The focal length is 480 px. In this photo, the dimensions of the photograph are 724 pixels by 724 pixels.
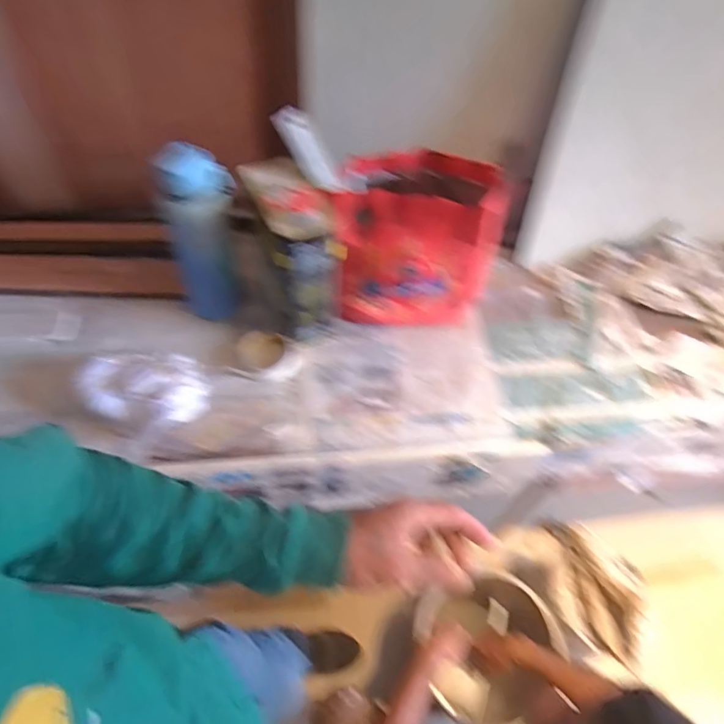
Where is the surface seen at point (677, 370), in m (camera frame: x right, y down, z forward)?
(0.578, 0.016, 0.879)

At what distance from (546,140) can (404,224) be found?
326 mm

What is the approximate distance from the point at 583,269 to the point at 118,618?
3.306 ft

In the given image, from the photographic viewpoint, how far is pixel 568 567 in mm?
1161

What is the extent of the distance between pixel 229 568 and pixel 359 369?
0.488m

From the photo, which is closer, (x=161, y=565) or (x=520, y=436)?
(x=161, y=565)

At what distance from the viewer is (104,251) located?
3.104 feet

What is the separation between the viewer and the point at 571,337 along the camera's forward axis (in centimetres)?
90.7

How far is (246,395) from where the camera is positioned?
0.790 m

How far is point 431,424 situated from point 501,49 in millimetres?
928

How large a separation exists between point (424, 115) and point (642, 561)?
60.83 inches

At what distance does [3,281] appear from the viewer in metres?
0.891

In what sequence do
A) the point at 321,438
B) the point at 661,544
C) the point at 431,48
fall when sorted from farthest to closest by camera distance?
the point at 661,544 > the point at 431,48 > the point at 321,438

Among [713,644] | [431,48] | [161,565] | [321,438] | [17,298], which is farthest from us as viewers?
[713,644]

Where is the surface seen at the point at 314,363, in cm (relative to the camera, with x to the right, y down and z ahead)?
(-8.3, 0.3, 83.6)

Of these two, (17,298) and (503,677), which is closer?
(17,298)

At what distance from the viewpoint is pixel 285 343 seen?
0.861 meters

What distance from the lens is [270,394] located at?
2.607ft

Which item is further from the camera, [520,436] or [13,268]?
[13,268]

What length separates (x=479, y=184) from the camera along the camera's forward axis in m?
0.840

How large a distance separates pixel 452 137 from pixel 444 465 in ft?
3.234

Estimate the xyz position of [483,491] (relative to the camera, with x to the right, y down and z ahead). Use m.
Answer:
(0.233, 0.250, 0.922)

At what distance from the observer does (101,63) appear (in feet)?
2.643
